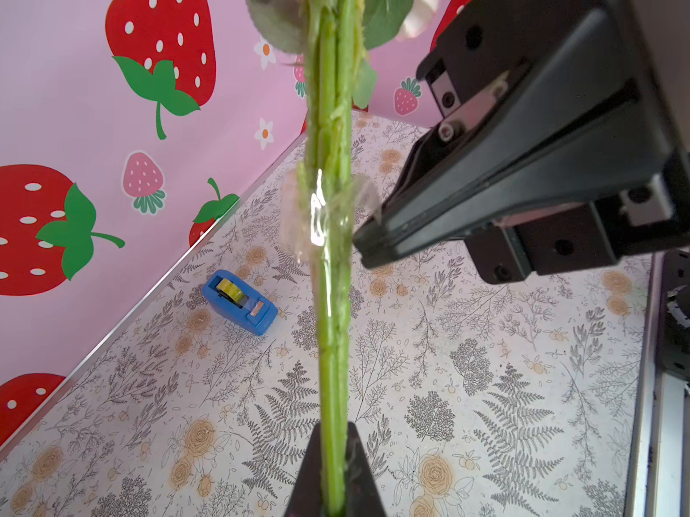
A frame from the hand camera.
Is the blue tape dispenser near column 240, row 304 at less than 0.9 m from the camera?
=> Yep
Please tell me the depth of the spot at pixel column 455, row 213 as seen from the camera. Report lengths in m.
=> Approximately 0.084 m
How far off is the spot at pixel column 33, row 129 from whoever took this picture? Report lengths in m.
=> Approximately 0.324 m
For the log: distance between the blue tape dispenser near column 240, row 304 and the spot at pixel column 205, row 317? Report lengths in m.
=> Approximately 0.090 m
Is the spot at pixel column 205, row 317 more in the foreground than the spot at pixel column 557, row 66?
=> Nope
Find the depth of the spot at pixel column 249, row 382. Report lengths in m.
=> Approximately 0.418 m
Distance from camera to the spot at pixel column 523, row 488: does it exceed 0.6 m?
=> Nope
